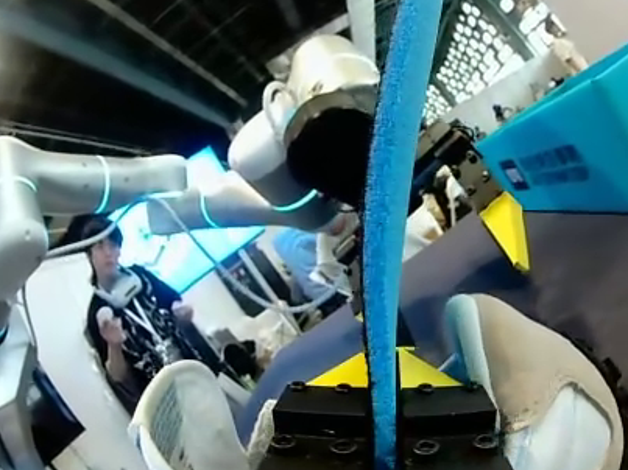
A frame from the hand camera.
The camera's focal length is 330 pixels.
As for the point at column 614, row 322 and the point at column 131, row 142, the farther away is the point at column 131, row 142.
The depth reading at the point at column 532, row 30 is 4.25 m.
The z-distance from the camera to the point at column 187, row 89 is 5.21 m.
